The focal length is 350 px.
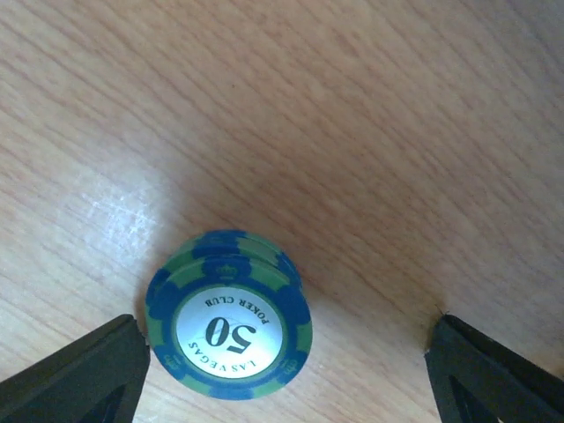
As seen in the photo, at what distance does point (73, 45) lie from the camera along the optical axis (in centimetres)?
7.6

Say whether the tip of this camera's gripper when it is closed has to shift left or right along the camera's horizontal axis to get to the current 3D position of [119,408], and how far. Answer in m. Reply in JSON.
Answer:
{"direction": "left", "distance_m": 0.039}

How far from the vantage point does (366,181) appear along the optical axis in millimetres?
83

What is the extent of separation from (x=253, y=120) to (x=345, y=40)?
0.086 ft

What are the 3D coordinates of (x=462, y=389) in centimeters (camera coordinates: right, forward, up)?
(4.2, 8.0, -4.2)

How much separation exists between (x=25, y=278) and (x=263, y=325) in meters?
0.068

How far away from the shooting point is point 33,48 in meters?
0.077

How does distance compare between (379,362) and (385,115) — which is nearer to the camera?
(385,115)

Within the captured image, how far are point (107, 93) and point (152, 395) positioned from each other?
3.45 inches

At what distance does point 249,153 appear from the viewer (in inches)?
3.23

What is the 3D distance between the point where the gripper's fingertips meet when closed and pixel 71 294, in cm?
6.1

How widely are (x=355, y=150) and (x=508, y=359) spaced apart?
5.2cm

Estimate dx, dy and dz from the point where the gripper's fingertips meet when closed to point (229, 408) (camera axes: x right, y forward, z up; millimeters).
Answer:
(-17, 10, -27)

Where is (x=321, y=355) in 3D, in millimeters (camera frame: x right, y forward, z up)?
(11, 98, -41)

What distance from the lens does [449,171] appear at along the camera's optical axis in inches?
3.20

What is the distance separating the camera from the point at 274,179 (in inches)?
3.29

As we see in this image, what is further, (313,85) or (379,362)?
(379,362)

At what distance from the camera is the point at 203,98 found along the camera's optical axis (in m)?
0.078

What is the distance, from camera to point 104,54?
76 mm

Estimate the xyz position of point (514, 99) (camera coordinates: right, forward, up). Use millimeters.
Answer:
(52, 76, 25)

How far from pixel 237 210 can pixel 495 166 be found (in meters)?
0.062

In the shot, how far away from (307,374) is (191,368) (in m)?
0.035

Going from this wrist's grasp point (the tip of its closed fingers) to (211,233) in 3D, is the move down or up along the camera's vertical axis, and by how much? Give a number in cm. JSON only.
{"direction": "up", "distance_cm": 2.8}

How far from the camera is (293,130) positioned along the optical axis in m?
0.080
